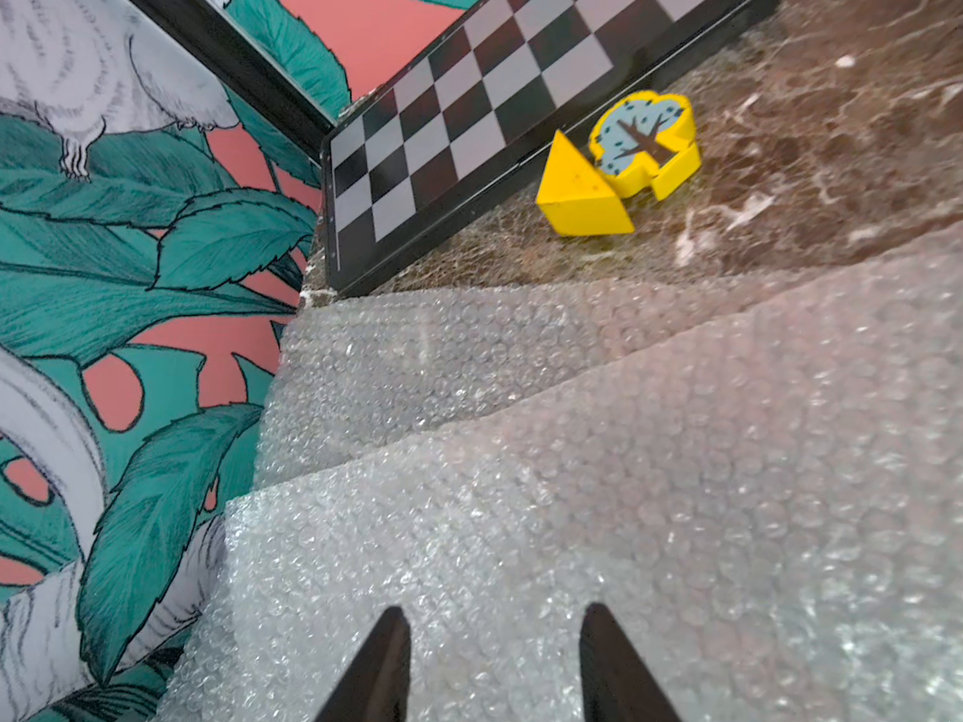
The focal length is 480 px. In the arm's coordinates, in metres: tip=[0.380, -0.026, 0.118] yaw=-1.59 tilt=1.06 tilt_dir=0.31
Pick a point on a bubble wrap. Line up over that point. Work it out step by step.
Bubble wrap: pixel (707, 535)
Where the gripper would land: (632, 632)
Error right in the picture ≈ 0.030 m
Error up in the picture ≈ 0.029 m
Picture right, in the arm's axes = (cos(yaw), sin(yaw)) = (cos(-1.59), sin(-1.59)) = (-0.019, -1.000)
Picture up, in the arm's axes = (-sin(yaw), cos(yaw)) = (1.000, -0.019)
Move = error right × picture right + error up × picture up = 0.030 × (-0.019, -1.000) + 0.029 × (1.000, -0.019) = (0.028, -0.031) m
Goal = tip + move = (0.380, -0.026) + (0.028, -0.031) = (0.408, -0.057) m
Distance to move = √(0.028² + (-0.031)²) = 0.042 m
Lined up before the move (within 0.02 m)? 0.042 ≥ 0.02, so no
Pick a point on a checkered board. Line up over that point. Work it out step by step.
Checkered board: pixel (486, 90)
Where the gripper would land: (632, 632)
Error right in the picture ≈ -0.040 m
Error up in the picture ≈ 0.275 m
Picture right, in the arm's axes = (cos(yaw), sin(yaw)) = (cos(-1.59), sin(-1.59)) = (-0.019, -1.000)
Picture up, in the arm's axes = (-sin(yaw), cos(yaw)) = (1.000, -0.019)
Move = error right × picture right + error up × picture up = -0.040 × (-0.019, -1.000) + 0.275 × (1.000, -0.019) = (0.276, 0.035) m
Goal = tip + move = (0.380, -0.026) + (0.276, 0.035) = (0.656, 0.009) m
Distance to move = √(0.276² + 0.035²) = 0.278 m
Lined up before the move (within 0.02 m)? 0.278 ≥ 0.02, so no
